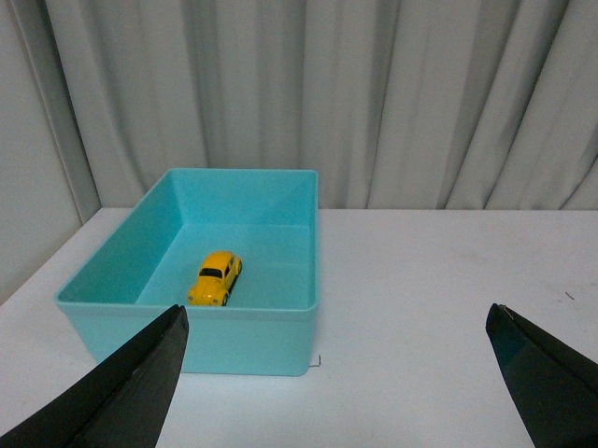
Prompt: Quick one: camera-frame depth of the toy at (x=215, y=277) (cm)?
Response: 44.6

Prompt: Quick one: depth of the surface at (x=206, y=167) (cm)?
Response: 61.7

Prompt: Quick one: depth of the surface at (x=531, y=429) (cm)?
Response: 8.6

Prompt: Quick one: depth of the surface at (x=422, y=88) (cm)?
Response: 55.8

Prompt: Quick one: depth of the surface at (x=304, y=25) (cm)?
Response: 52.1

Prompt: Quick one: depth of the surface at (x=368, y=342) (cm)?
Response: 42.8

